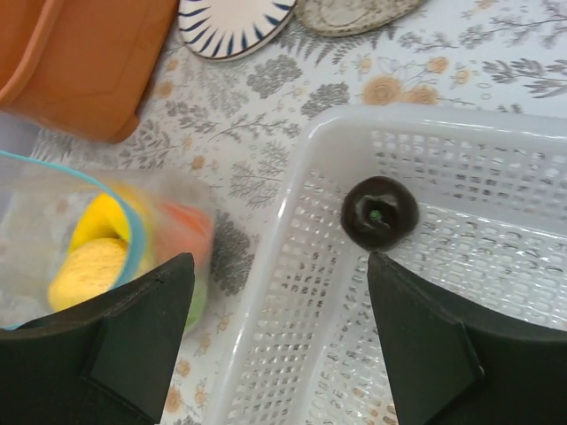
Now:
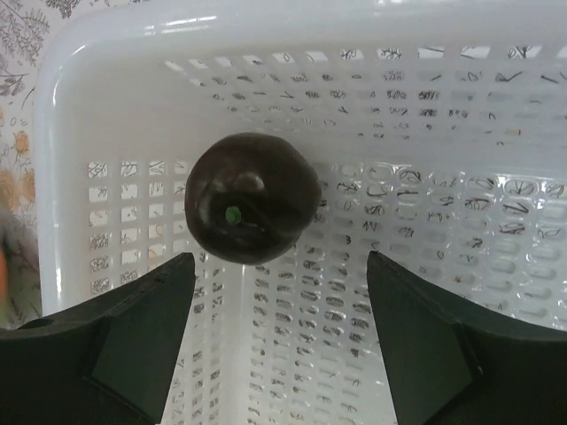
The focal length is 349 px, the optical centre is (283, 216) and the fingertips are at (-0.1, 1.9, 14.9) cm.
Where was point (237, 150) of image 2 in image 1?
[383, 182]
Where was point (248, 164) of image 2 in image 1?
[390, 190]
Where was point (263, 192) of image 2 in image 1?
[395, 207]
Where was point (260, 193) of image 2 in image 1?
[393, 206]
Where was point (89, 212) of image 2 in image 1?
[302, 193]
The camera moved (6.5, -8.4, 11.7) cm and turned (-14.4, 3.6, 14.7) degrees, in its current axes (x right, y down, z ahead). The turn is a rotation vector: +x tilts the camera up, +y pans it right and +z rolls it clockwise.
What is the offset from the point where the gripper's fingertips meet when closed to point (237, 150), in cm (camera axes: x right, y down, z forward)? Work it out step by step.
Match in image 1: (383, 182)
Lens distortion: small
With the camera's turn undone = (383, 182) rotated by (14.4, -3.6, -14.7) degrees = (342, 68)
Disparity in x = 342 - 237 = 105 px
Pixels from centre = 342 - 283 = 59 px
Depth = (focal length × move right - pixels from centre × move ahead) / disparity = (349 × 6.5 - 59 × 11.7) / 105 = (2268.5 - 690.3) / 105 = 1578.2 / 105 = 15.0 cm
Right of the camera = (x - centre x) × depth / focal length = (237 - 283) × 15.0 / 349 = -2.0 cm
Down from the camera = (y - centre y) × depth / focal length = (150 - 216) × 15.0 / 349 = -2.8 cm
Offset = (right, down, depth) - fingertips = (-2.0, -2.8, 15.0) - (-0.1, 1.9, 14.9) = (-1.9, -4.7, 0.1) cm
Between the fingers? no
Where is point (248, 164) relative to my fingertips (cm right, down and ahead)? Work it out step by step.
Match in image 1: (390, 190)
Lens distortion: small
With the camera's turn undone = (390, 190) rotated by (14.4, -3.6, -14.7) degrees = (350, 75)
Disparity in x = 350 - 248 = 102 px
Pixels from centre = 350 - 283 = 67 px
Depth = (focal length × move right - pixels from centre × move ahead) / disparity = (349 × 6.5 - 67 × 11.7) / 102 = (2268.5 - 783.9) / 102 = 1484.6 / 102 = 14.6 cm
Right of the camera = (x - centre x) × depth / focal length = (248 - 283) × 14.6 / 349 = -1.5 cm
Down from the camera = (y - centre y) × depth / focal length = (164 - 216) × 14.6 / 349 = -2.2 cm
Offset = (right, down, depth) - fingertips = (-1.5, -2.2, 14.6) - (-0.1, 1.9, 14.9) = (-1.4, -4.1, -0.3) cm
Between the fingers? no
